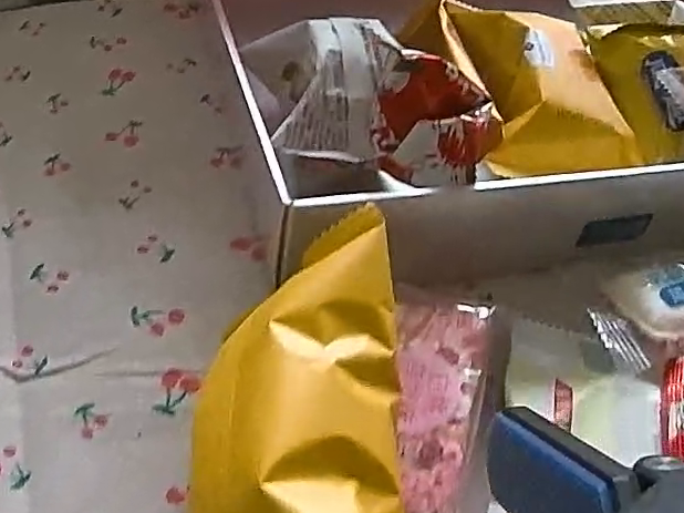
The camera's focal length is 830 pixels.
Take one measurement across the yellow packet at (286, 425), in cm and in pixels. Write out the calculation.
Actual size ≈ 5.1 cm
Edges: (192, 427), (398, 423)
Size in the image = √((398 - 192)² + (427 - 423)²) = 206 px
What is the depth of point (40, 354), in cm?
26.3
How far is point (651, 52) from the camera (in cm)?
29.8
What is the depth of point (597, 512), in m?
0.095
